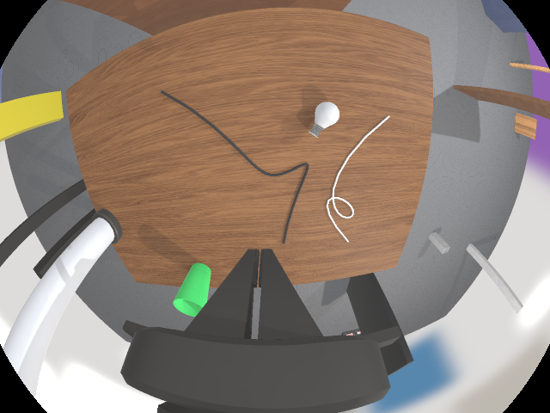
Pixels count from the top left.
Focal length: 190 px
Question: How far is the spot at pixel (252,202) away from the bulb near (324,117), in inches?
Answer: 7.0 inches

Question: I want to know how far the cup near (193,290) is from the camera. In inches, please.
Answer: 12.5 inches

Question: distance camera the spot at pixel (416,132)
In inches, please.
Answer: 10.4 inches

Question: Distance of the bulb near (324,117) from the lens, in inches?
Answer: 9.1 inches

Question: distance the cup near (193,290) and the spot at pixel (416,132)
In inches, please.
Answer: 20.0 inches

